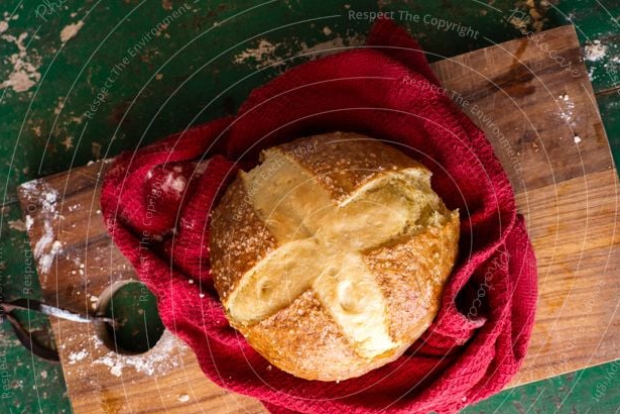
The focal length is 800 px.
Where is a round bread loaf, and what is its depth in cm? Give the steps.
Location: (333, 253)
Opposite edges: (250, 342), (417, 163)
Span in pixels = sqrt((417 - 250)^2 + (342 - 163)^2) = 245 px
Physical span: about 18.4 cm
Distance from the camera = focal length * physical span / span in pixels = 800 * 18.4 / 245 = 60.1 cm
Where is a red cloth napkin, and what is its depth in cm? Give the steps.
Location: (382, 111)
Opposite edges: (125, 153), (533, 314)
Span in pixels = sqrt((533 - 125)^2 + (314 - 153)^2) = 439 px
Physical span: about 36.3 cm
Distance from the camera = focal length * physical span / span in pixels = 800 * 36.3 / 439 = 66.2 cm
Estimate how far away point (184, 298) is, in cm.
66.1
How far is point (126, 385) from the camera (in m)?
0.737
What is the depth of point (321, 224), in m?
0.594
